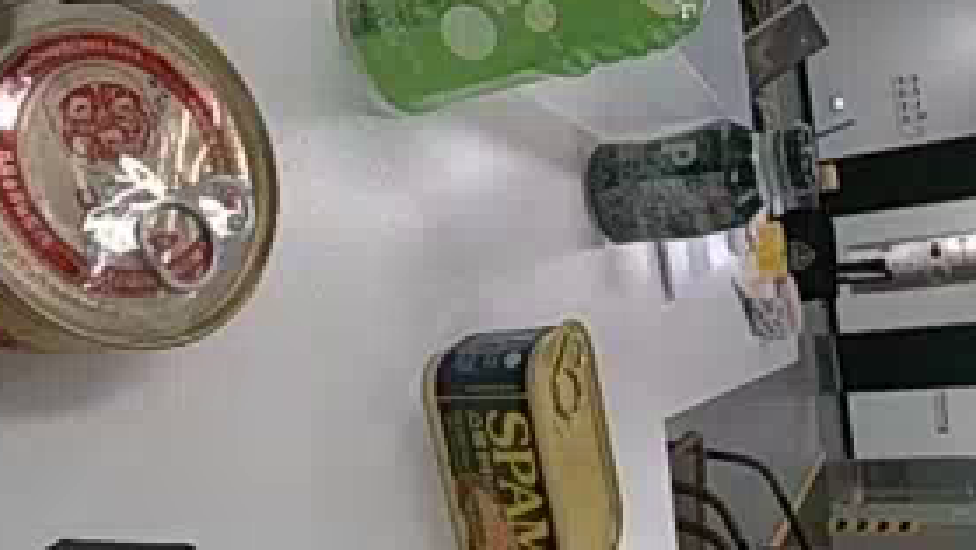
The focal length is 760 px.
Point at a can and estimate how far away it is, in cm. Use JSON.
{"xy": [515, 404], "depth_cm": 27.4}
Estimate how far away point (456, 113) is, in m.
0.337
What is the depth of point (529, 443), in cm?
27.5
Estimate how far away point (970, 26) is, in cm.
610.9
